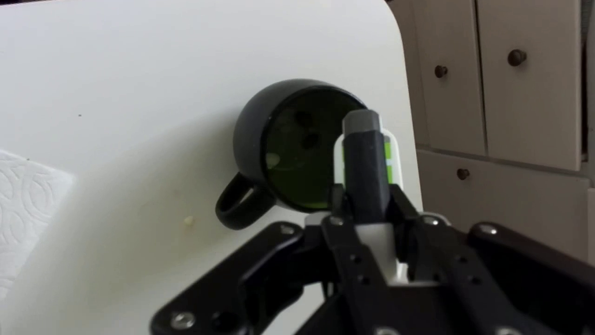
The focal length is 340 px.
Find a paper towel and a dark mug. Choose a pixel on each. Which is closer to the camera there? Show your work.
Paper towel: at (36, 185), depth ≈ 27.2 cm
Dark mug: at (288, 130), depth ≈ 31.3 cm
Comparison: 27.2 < 31.3
Closer: paper towel
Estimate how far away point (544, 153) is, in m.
0.626
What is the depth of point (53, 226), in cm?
28.1
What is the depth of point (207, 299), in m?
0.088
